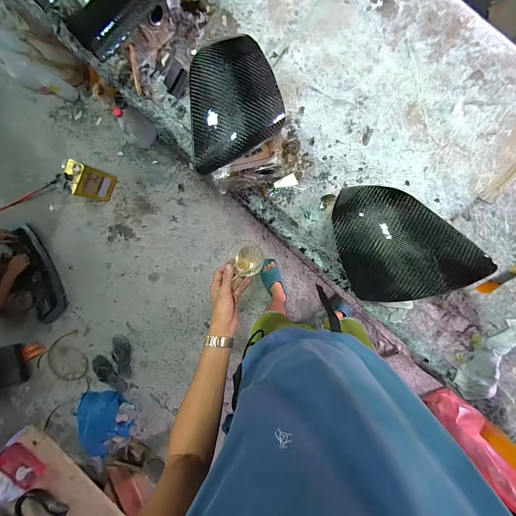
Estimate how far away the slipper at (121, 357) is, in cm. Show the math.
Edge pixels: (122, 335), (121, 378)
Physical size across the line of sight ≈ 26.8 cm
Apparent size = sqrt((122 - 121)^2 + (378 - 335)^2) = 43 px
Focal length ≈ 250 px
Distance from the camera = focal length * physical size / apparent size = 250 * 26.8 / 43 = 155.8 cm
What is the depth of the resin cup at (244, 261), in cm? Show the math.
Edge pixels: (227, 257), (264, 257)
Physical size across the line of sight ≈ 8.4 cm
Apparent size = 264 - 227 = 37 px
Distance from the camera = focal length * physical size / apparent size = 250 * 8.4 / 37 = 56.8 cm
